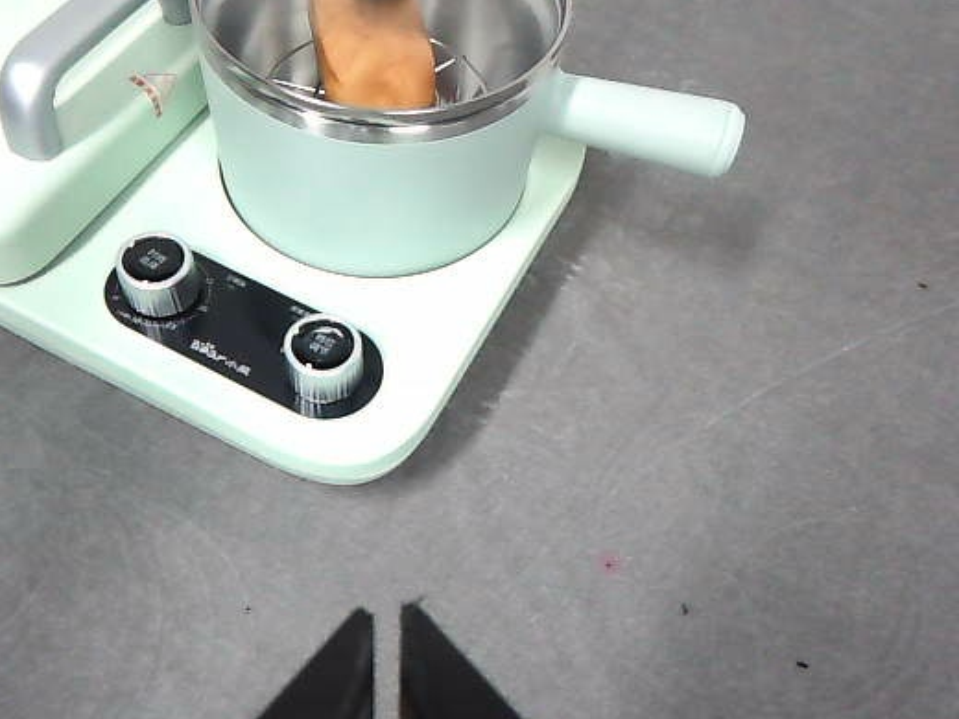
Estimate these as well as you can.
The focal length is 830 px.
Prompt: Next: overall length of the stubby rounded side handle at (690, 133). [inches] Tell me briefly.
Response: Along its longest axis, the stubby rounded side handle at (690, 133) measures 3.2 inches.

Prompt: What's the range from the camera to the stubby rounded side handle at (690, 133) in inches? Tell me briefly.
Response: The depth of the stubby rounded side handle at (690, 133) is 13.9 inches.

